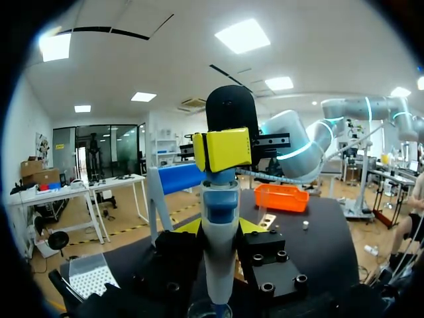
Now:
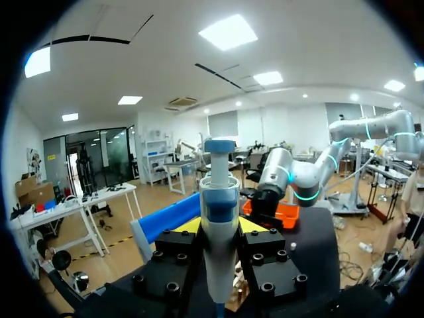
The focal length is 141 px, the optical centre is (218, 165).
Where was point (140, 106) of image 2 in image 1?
[152, 105]
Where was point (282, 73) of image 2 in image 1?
[292, 78]
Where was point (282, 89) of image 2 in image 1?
[292, 95]
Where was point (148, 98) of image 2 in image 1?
[161, 96]
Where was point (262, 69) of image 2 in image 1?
[273, 73]
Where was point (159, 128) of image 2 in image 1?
[170, 127]
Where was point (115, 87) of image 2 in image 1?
[129, 83]
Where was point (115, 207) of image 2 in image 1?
[120, 200]
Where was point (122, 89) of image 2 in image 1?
[136, 85]
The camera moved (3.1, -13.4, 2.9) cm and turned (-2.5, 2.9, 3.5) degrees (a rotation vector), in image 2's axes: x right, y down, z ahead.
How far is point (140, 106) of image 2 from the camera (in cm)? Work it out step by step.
Match in image 1: (152, 105)
Lens distortion: too large to triangulate
Depth by eye ~ 373.9 cm
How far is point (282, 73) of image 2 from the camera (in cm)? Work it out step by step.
Match in image 1: (292, 78)
Lens distortion: too large to triangulate
Depth by eye ~ 235.0 cm
